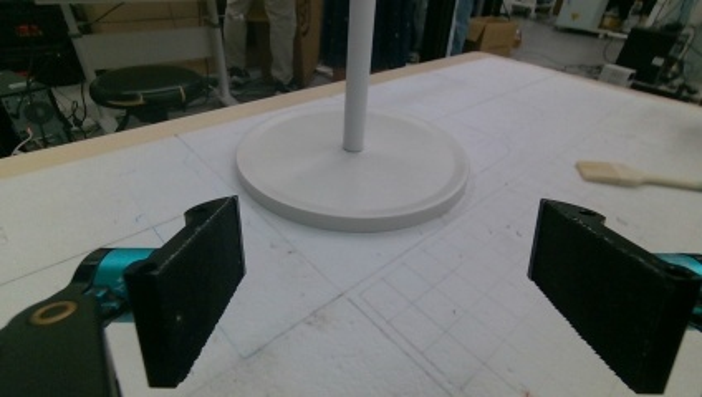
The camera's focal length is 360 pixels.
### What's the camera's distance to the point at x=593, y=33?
Around 4604 millimetres.

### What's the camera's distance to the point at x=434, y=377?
Around 170 millimetres.

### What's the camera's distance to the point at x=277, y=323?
Around 190 millimetres.

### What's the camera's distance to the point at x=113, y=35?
Around 1567 millimetres.

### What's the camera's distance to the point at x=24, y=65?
Around 2015 millimetres.

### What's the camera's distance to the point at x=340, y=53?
Around 1734 millimetres.

